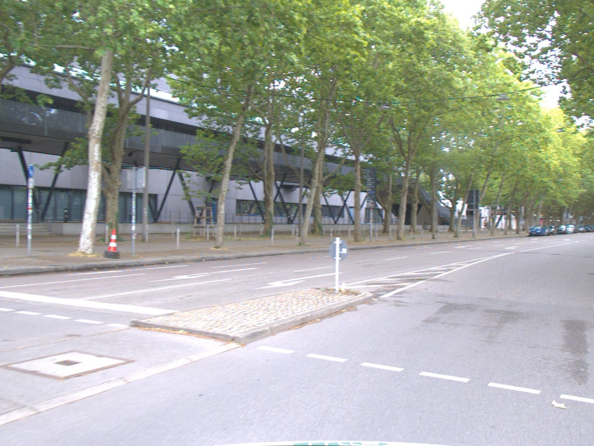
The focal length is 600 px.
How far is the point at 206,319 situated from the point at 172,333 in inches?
25.6

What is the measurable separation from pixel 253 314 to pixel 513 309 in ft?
16.6

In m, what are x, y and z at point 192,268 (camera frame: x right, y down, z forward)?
(-3.33, 1.37, 19.16)

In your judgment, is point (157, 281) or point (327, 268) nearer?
point (157, 281)

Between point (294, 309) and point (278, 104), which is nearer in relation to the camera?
point (294, 309)

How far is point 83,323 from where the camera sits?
8.47 m

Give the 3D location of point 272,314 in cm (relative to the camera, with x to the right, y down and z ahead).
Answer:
(-37, 130, 895)

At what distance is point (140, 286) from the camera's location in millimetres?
13519

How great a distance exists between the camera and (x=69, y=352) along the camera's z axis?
656cm

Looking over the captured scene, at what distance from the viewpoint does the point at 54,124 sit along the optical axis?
34.8 m

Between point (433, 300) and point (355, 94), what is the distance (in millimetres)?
21560

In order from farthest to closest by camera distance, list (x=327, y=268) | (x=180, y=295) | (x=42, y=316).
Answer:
(x=327, y=268) → (x=180, y=295) → (x=42, y=316)

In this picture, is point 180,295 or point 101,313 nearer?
point 101,313

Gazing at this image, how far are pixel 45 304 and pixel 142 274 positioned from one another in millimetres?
5893

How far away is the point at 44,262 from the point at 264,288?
9.42m

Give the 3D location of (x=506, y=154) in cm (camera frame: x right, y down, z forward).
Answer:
(1987, -619, 5629)

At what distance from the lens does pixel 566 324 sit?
31.0 ft

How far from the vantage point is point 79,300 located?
36.4ft

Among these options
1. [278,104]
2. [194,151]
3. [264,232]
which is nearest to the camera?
[194,151]

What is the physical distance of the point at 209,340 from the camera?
7.30 m

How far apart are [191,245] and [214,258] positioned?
729 centimetres

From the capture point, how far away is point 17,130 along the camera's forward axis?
32866 millimetres

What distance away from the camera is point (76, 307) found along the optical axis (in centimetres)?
1042
